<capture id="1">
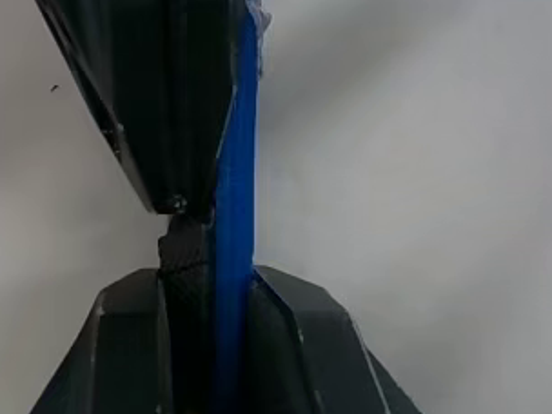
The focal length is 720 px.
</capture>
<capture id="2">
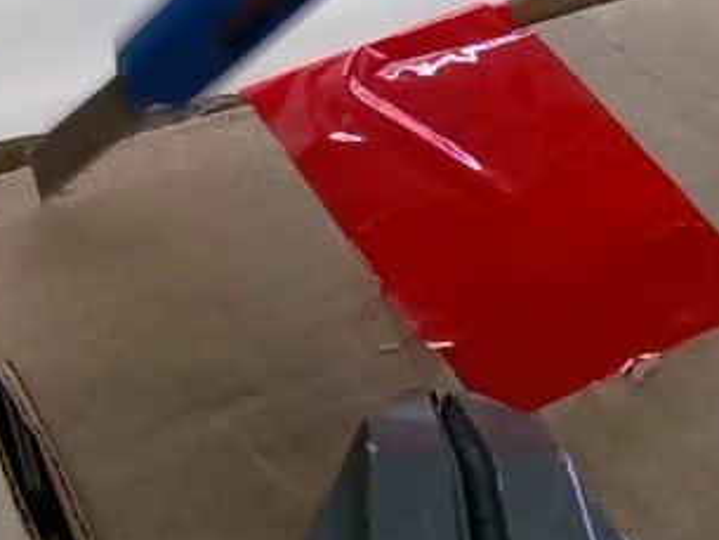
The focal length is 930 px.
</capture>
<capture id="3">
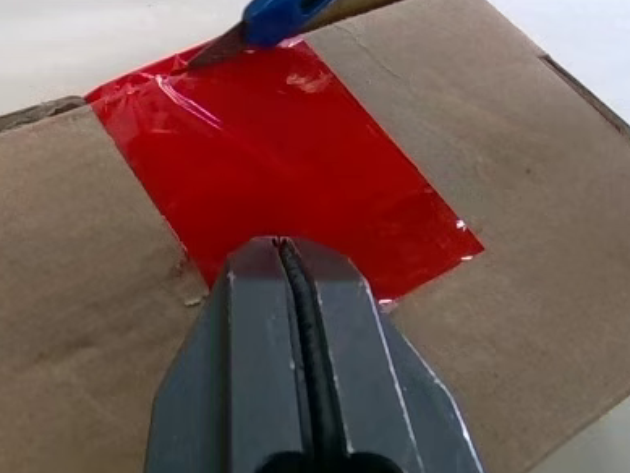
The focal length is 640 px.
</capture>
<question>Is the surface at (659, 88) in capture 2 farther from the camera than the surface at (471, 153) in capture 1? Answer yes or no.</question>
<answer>yes</answer>
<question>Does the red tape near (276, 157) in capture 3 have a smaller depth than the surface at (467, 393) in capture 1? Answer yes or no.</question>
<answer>no</answer>
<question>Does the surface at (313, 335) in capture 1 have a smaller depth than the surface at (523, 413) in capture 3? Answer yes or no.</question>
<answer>yes</answer>
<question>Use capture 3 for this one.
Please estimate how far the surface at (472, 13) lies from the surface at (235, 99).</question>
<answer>3 inches</answer>
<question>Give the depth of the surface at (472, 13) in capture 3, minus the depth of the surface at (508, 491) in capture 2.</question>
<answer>4 inches</answer>
